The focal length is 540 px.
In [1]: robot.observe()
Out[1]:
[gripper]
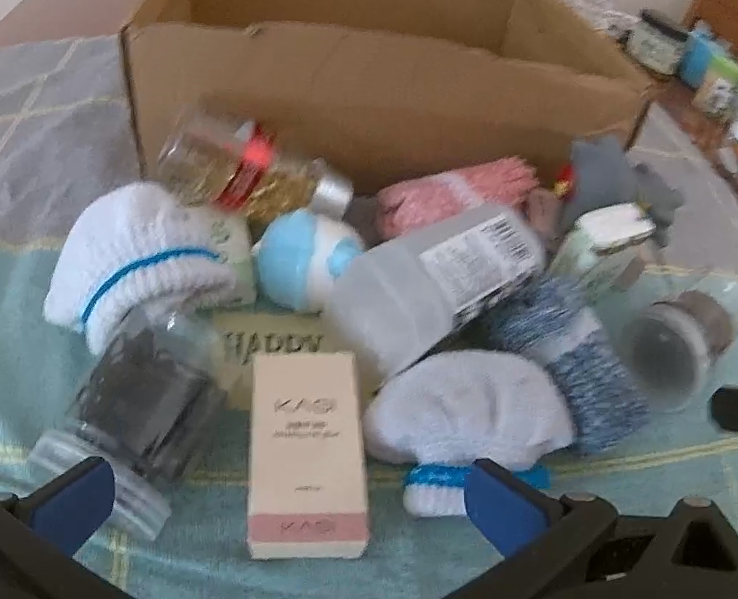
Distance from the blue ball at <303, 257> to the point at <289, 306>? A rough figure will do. 3cm.
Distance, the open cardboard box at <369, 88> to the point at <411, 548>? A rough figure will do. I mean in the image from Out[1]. 21cm.
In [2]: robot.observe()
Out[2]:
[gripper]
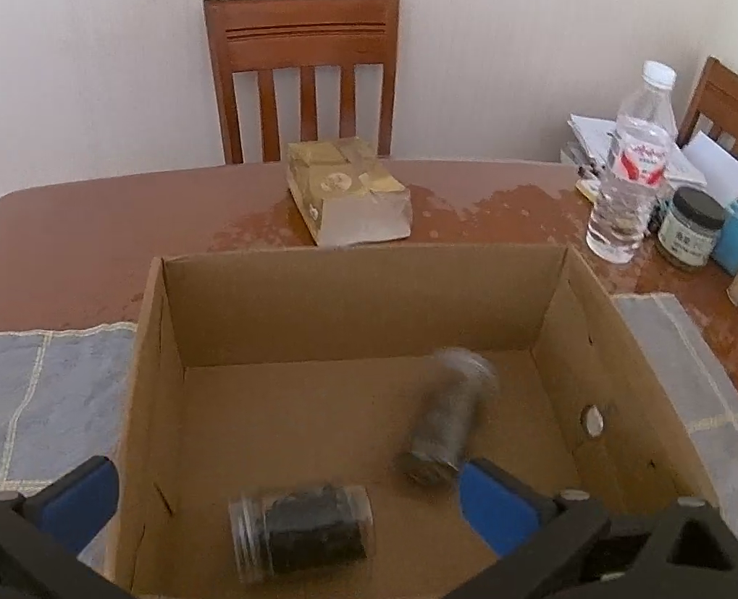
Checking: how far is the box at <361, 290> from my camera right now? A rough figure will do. 36cm.
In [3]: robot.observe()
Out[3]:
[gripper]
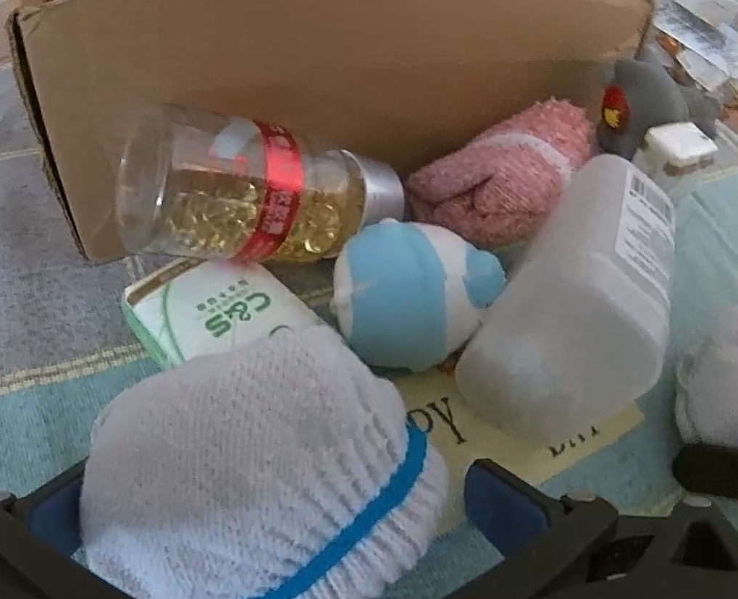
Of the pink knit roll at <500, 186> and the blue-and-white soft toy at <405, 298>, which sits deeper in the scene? The pink knit roll.
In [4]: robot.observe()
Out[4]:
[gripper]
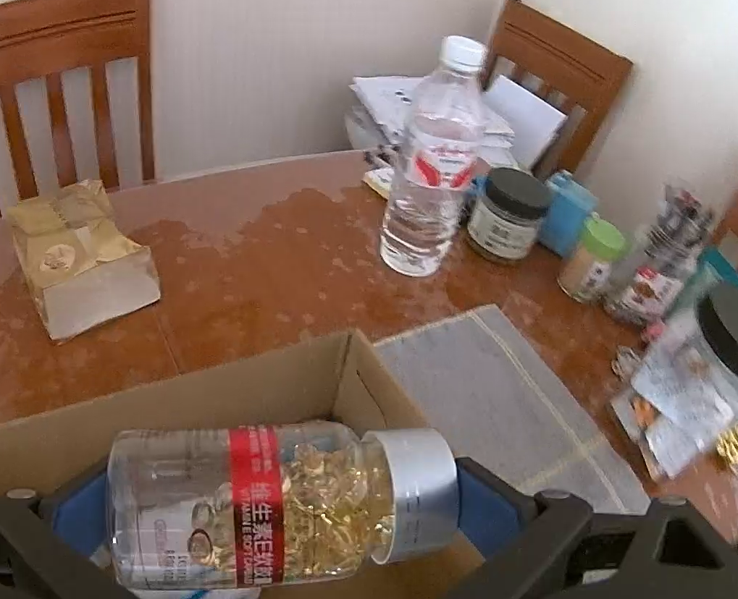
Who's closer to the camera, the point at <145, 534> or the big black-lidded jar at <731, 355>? The point at <145, 534>.
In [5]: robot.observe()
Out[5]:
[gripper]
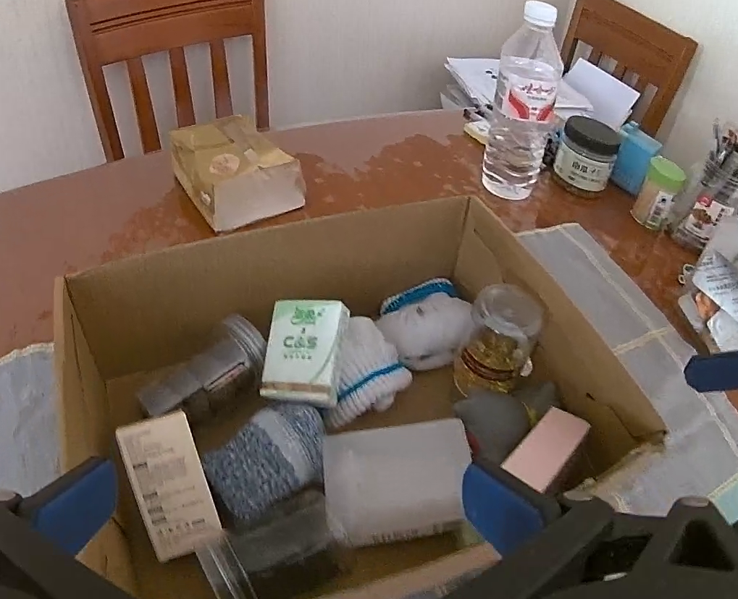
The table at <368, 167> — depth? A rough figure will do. 60cm.
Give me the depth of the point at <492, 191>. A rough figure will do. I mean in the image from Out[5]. 59cm.
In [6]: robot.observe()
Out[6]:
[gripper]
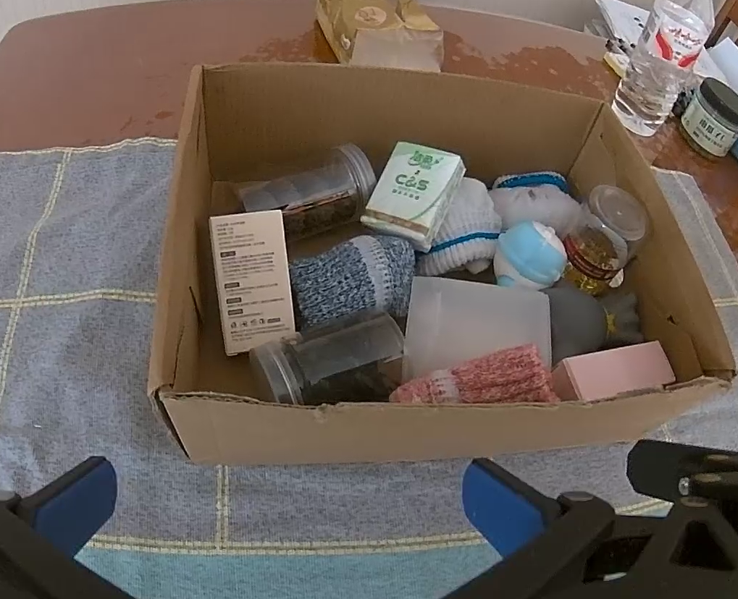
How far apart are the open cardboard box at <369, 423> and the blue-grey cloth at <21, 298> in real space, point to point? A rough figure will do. 25cm.
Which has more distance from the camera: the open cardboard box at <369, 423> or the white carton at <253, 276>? The white carton.
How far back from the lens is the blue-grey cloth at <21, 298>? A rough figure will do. 30cm.
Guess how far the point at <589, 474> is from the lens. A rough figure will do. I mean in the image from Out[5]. 31cm.
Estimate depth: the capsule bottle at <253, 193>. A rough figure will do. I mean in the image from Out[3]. 15cm.
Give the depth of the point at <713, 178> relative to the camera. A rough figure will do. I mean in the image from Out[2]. 108cm.
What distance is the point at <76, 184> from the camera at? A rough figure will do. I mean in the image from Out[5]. 53cm.
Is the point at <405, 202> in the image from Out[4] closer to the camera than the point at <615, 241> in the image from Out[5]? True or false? True.
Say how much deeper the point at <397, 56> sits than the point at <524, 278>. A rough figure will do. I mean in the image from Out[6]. 16cm.
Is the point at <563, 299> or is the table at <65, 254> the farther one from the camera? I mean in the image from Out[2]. The table at <65, 254>.
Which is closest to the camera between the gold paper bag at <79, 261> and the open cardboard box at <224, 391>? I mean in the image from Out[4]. The open cardboard box.
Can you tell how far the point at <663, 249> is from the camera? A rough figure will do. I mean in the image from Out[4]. 46cm.
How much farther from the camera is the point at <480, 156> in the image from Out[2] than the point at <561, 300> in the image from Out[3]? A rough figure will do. 114cm.
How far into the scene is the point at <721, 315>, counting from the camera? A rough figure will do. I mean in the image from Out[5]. 44cm.
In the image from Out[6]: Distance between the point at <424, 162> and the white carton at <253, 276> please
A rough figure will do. 13cm.
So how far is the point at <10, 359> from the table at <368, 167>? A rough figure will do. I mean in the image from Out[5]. 42cm.
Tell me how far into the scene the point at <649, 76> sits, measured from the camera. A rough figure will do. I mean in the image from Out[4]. 96cm.
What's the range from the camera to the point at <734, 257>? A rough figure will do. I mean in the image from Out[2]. 55cm.
